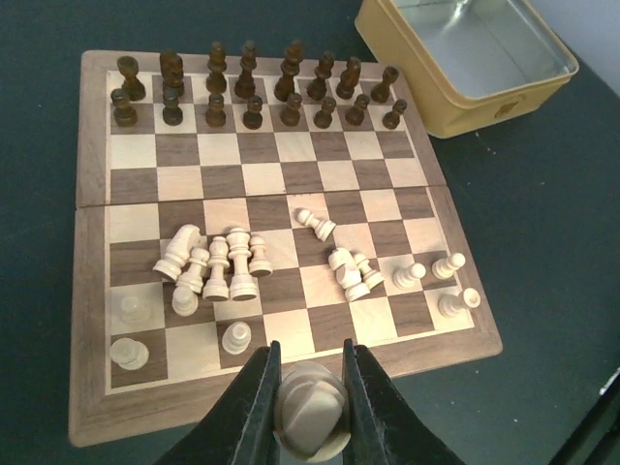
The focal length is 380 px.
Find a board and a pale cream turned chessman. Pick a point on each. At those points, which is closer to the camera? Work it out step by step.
Board: at (151, 176), depth ≈ 27.0 cm
Pale cream turned chessman: at (186, 237), depth ≈ 24.3 cm
Compare the depths: 24.3 < 27.0
Answer: pale cream turned chessman
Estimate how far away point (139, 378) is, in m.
0.220
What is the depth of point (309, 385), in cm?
6.9
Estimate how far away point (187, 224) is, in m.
0.262
